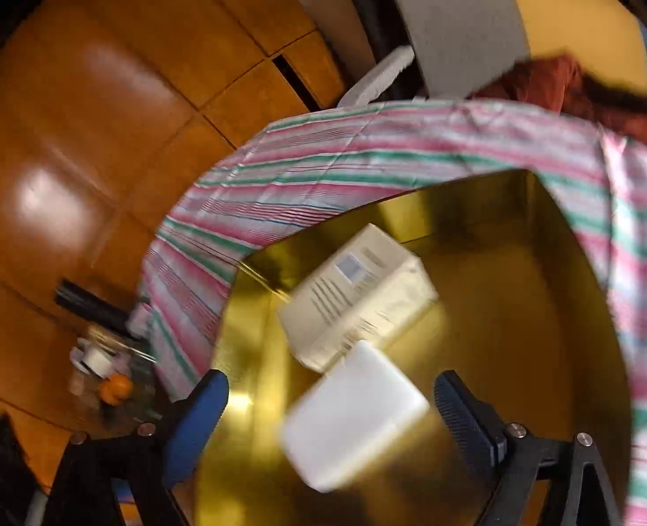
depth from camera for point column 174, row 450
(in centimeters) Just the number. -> 6.1
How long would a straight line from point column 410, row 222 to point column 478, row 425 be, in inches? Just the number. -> 6.6
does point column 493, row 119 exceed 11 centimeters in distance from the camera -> yes
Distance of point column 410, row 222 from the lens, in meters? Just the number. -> 0.208
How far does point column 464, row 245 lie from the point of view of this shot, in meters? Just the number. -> 0.191
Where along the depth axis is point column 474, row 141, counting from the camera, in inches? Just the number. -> 9.7
